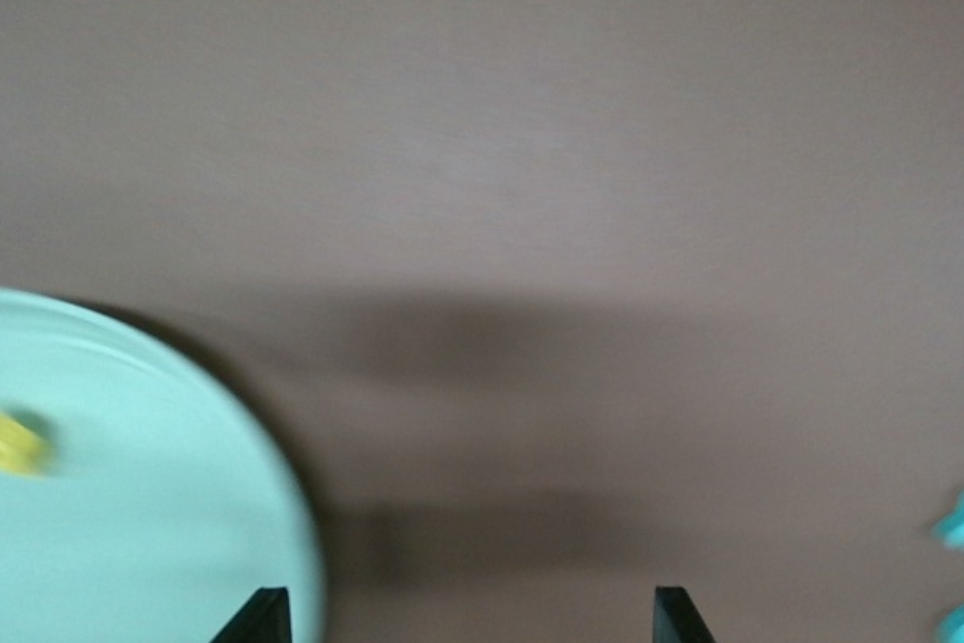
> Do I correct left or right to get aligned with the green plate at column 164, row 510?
Going by the photo, left.
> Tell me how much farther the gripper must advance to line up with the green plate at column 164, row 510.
Approximately 6.1cm.
